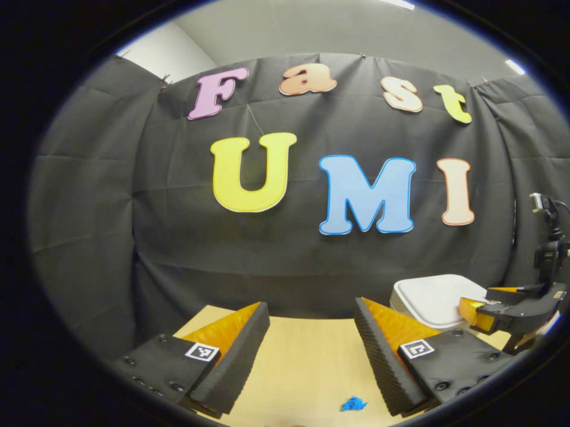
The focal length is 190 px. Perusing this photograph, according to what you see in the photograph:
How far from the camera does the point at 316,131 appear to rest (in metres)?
0.720

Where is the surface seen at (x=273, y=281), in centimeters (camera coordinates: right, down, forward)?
(-5.4, 32.2, 75.1)

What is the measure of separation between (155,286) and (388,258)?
1.221m

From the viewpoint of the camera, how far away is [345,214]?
27.87 inches

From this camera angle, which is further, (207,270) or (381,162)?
(207,270)

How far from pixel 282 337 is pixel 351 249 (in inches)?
18.60

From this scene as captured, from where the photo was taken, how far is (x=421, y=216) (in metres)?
0.659

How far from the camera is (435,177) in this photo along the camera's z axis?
2.112 feet

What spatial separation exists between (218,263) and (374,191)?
0.746 m

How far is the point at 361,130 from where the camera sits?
69.3cm

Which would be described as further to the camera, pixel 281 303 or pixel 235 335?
pixel 281 303

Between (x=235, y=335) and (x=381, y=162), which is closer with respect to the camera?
(x=235, y=335)

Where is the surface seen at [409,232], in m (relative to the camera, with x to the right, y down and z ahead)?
(0.516, 0.088, 0.668)

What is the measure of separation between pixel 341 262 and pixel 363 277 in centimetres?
12.6

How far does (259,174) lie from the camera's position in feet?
2.475

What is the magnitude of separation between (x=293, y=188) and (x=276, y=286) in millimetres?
466

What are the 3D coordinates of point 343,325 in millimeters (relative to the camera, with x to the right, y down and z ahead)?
(212, 496, 590)

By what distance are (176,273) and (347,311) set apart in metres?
0.854

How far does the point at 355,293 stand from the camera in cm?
70.2

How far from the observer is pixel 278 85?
74.3 cm

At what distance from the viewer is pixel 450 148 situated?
62.4cm
